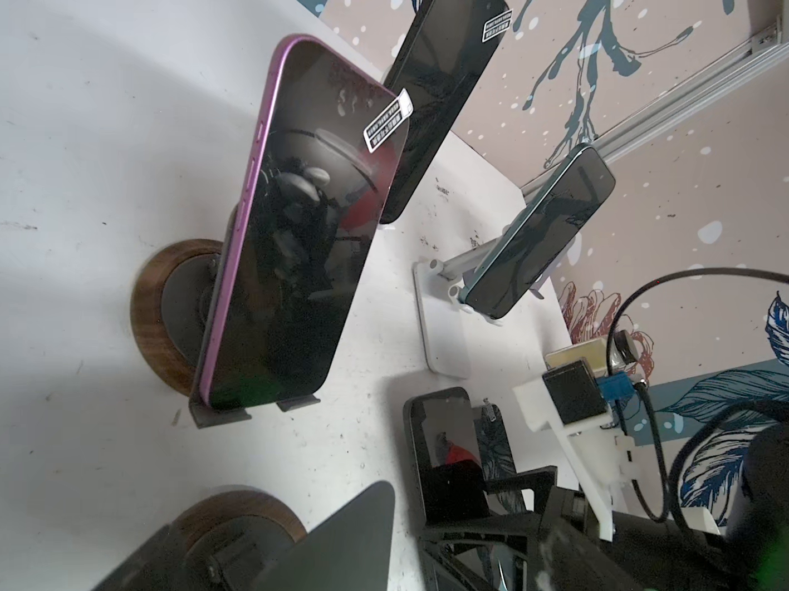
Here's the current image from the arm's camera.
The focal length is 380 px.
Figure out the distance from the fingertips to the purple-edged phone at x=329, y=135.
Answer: 0.133 metres in a straight line.
